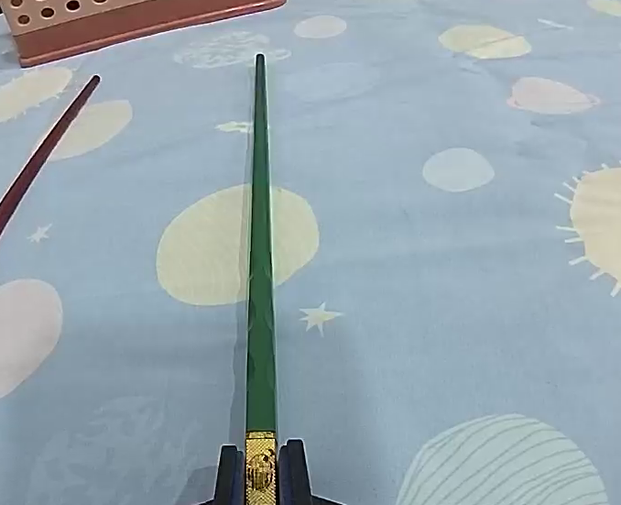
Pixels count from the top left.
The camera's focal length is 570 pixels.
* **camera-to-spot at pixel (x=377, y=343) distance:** 14.6 centimeters
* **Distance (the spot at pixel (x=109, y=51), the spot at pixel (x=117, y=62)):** 2.4 centimeters
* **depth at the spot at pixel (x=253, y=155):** 21.2 centimeters
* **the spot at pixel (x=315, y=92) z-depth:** 24.4 centimeters
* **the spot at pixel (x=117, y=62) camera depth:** 30.3 centimeters
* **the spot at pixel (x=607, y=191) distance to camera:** 17.9 centimeters
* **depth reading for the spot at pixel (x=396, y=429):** 12.8 centimeters
